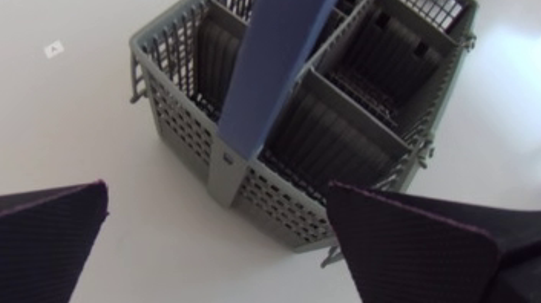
What's the z-distance of the surface at (291, 77) from the camera in millimetres? -> About 100 mm from the camera.
Check the photo: how much farther is the surface at (137, 237) than the surface at (357, 260) in millimetres? -> by 140 mm
Is the separation between the surface at (229, 262) and the camera under 150 mm? Reply YES or NO. -> NO.
Is the separation between the surface at (200, 253) and the camera under 400 mm? Reply YES or NO. -> YES.
the depth at the surface at (68, 127) in millimetres? -> About 249 mm from the camera.
camera to the surface at (40, 40) distance pls
Give it in millimetres. -> Looks like 270 mm.
How much distance lies between the surface at (200, 253) and the surface at (291, 77), point to point in millimetres? -> 179 mm or so.
Determine the distance from the surface at (68, 127) to the surface at (40, 40). Give it in millimetres. -> It comes to 106 mm.
